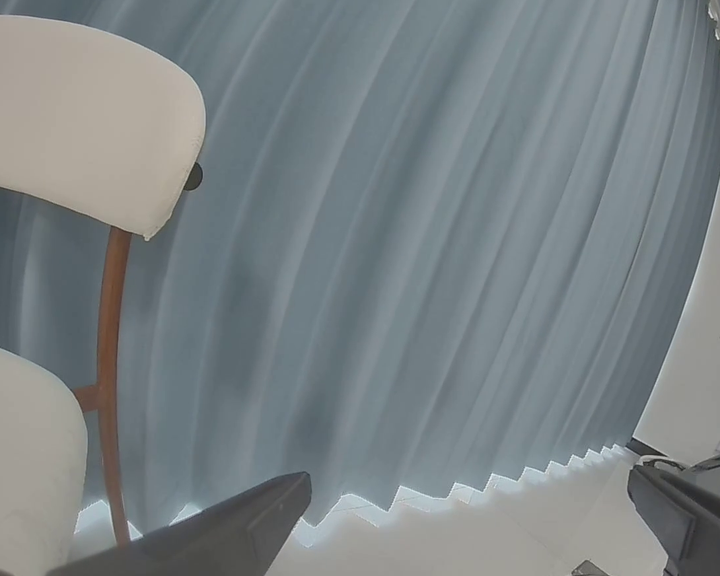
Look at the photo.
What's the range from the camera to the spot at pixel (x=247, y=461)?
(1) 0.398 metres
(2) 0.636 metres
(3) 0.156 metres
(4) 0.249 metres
2
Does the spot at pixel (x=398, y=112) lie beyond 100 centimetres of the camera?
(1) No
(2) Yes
1
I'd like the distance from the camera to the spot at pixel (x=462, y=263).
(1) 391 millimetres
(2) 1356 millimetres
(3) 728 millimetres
3
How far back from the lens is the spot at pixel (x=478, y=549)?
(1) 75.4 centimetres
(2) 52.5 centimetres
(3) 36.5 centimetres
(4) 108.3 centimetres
1
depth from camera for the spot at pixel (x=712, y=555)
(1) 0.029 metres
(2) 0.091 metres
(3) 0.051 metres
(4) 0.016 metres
1
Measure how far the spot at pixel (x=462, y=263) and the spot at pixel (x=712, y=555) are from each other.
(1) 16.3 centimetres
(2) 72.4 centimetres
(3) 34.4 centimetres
2
